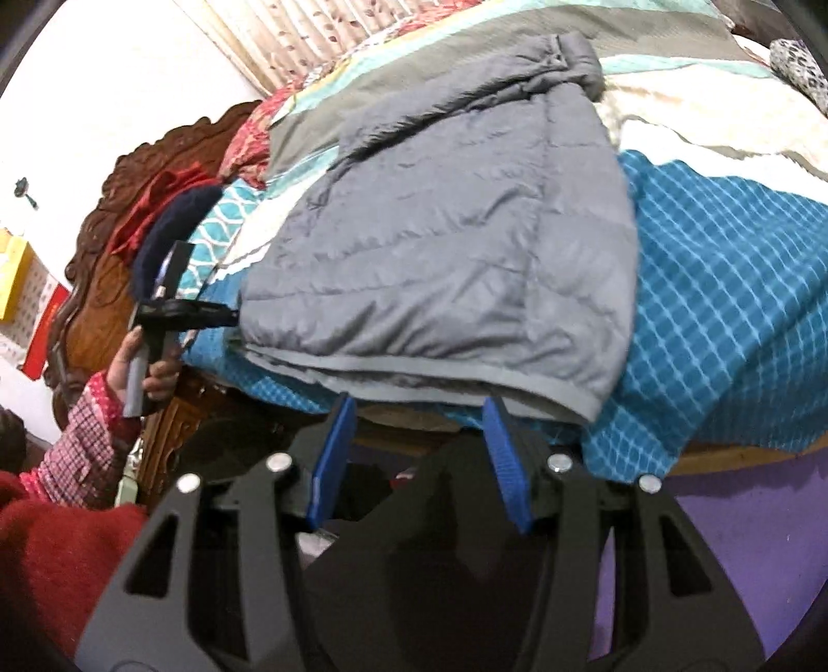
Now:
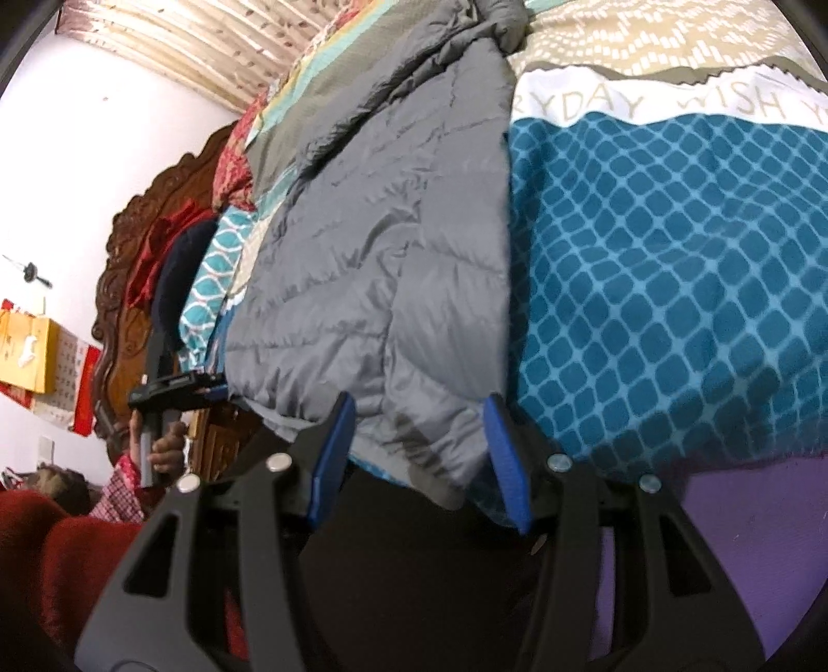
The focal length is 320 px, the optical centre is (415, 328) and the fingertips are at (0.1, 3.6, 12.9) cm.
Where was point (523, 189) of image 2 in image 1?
[635, 194]
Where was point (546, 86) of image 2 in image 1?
[642, 133]
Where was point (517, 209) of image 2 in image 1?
[636, 205]
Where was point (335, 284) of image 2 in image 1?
[444, 238]
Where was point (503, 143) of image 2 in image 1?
[618, 161]
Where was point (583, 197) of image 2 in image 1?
[672, 210]
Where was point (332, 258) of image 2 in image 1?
[438, 215]
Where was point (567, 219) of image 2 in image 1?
[663, 222]
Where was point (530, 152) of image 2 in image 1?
[639, 172]
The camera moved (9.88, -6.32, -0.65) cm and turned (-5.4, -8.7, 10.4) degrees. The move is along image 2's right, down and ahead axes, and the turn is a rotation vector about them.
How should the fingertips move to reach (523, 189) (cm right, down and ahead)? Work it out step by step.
In image 1: (635, 194)
Lens distortion: too large to triangulate
Estimated depth ≈ 13.7 cm
Right of the camera ≈ 5.2 cm
Down from the camera ≈ -6.7 cm
From the fingertips = (right, down, depth) - fingertips = (5.2, -6.7, 13.7) - (0.1, 3.6, 12.9) = (5.1, -10.3, 0.8) cm
If I closed now, would that point be between the fingertips? no
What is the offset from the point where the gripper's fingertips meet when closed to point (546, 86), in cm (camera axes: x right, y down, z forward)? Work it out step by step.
In image 1: (642, 133)
Lens distortion: too large to triangulate
Estimated depth ≈ 13.4 cm
Right of the camera ≈ 7.6 cm
Down from the camera ≈ -14.2 cm
From the fingertips = (right, down, depth) - fingertips = (7.6, -14.2, 13.4) - (0.1, 3.6, 12.9) = (7.5, -17.8, 0.5) cm
If I closed now, would that point be between the fingertips? no
